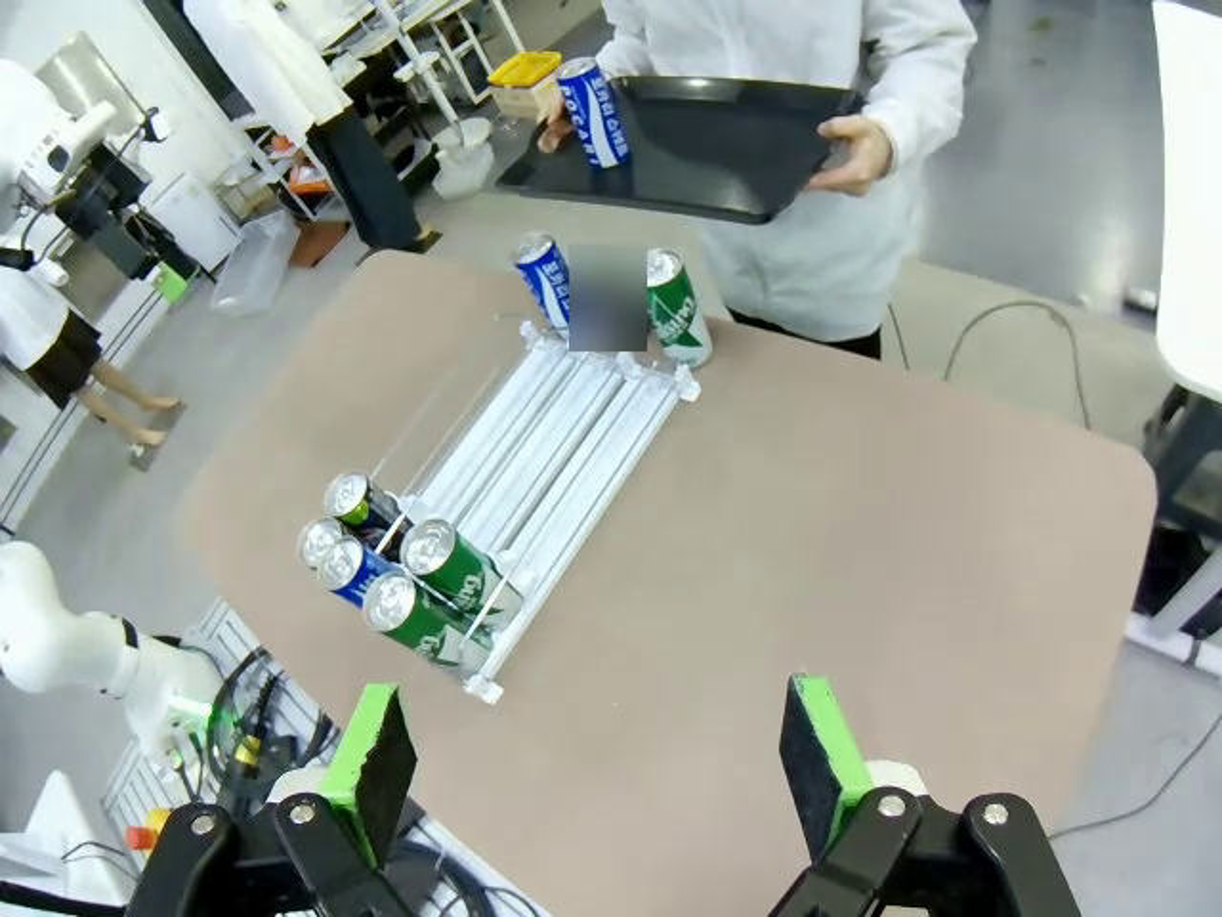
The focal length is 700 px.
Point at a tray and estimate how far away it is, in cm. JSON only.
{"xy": [722, 148], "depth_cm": 67.5}
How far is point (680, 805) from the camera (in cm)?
51.1
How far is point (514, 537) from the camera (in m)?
0.695
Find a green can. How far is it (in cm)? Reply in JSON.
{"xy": [434, 554], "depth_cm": 54.2}
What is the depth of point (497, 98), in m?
3.039
